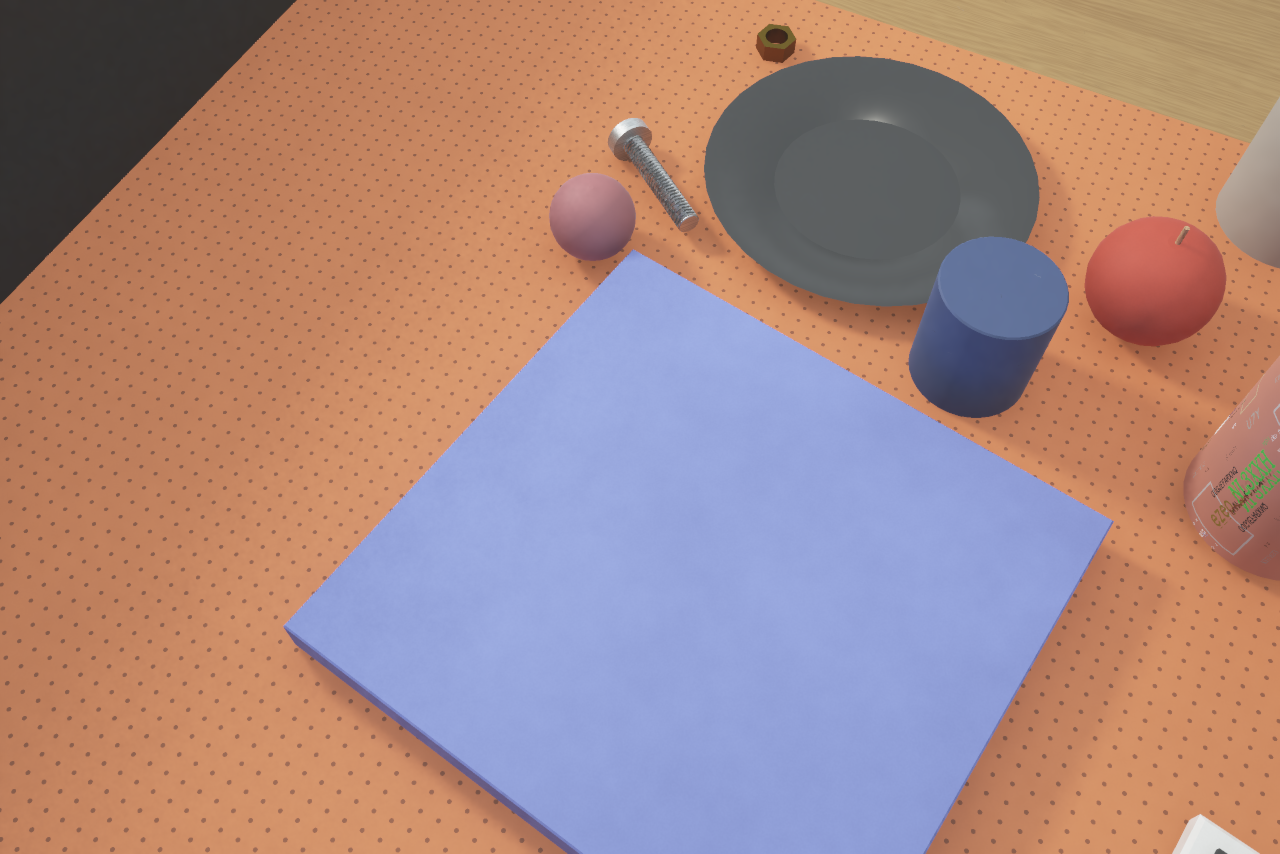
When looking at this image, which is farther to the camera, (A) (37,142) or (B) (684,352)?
(A) (37,142)

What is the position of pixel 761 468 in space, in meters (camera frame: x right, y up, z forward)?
(0.052, -0.018, 0.507)

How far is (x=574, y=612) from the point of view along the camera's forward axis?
1.550ft

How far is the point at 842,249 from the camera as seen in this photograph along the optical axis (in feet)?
1.943

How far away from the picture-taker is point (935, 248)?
591mm

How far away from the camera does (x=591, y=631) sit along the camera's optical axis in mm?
468

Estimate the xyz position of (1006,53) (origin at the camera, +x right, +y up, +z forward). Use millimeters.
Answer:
(525, 535, 1682)

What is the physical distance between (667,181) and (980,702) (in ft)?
0.977

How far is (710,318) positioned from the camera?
54.8 cm

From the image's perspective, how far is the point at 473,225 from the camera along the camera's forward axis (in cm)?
60.4

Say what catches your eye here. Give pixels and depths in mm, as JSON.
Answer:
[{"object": "nut", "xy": [779, 37], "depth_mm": 671}, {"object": "cylinder", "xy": [986, 326], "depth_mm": 494}]

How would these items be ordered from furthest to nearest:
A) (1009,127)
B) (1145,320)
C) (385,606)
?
(1009,127) → (1145,320) → (385,606)

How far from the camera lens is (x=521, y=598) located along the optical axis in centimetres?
47.6

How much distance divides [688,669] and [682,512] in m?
0.069

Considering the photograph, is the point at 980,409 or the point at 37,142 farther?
the point at 37,142

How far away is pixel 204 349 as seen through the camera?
563mm

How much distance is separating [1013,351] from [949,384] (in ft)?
0.128

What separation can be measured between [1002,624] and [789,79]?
324 mm
